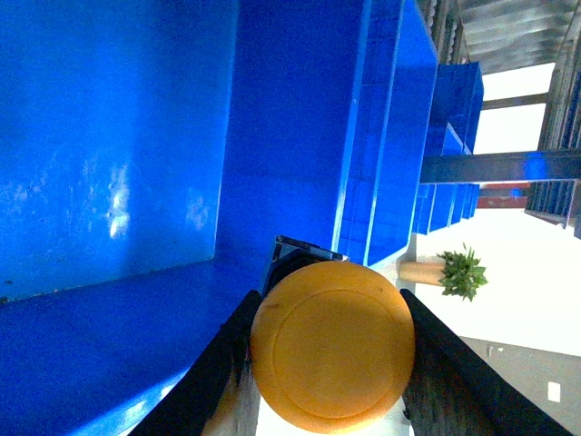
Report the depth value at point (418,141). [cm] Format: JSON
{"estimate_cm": 77.7}
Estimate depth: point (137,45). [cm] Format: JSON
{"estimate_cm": 33.8}
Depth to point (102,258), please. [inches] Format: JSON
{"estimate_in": 13.1}
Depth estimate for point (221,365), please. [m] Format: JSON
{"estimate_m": 0.069}
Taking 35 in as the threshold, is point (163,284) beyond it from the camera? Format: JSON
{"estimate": false}
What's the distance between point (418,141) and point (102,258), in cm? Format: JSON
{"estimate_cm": 66.8}
